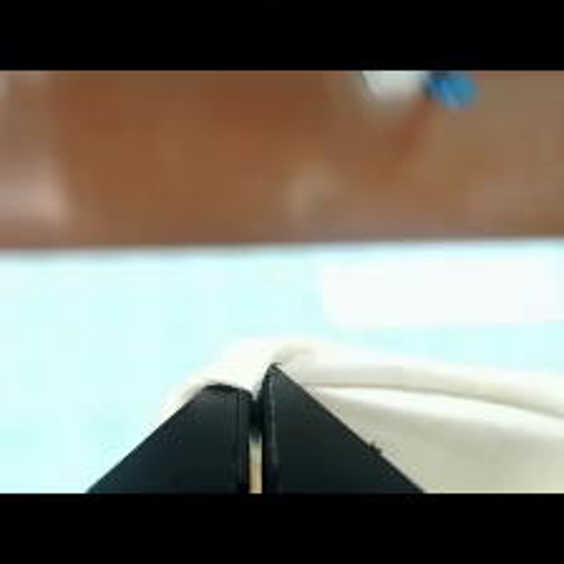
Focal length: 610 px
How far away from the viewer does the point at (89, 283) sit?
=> 68.5 cm
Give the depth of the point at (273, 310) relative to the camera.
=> 69.6 cm
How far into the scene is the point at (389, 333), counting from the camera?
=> 69.8 cm
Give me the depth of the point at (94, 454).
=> 56.1 cm
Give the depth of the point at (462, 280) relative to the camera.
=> 76.9 cm
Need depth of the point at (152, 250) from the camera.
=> 72.8 cm
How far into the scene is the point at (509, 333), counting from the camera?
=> 72.2 cm
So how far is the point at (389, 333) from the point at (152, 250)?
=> 29.7 cm
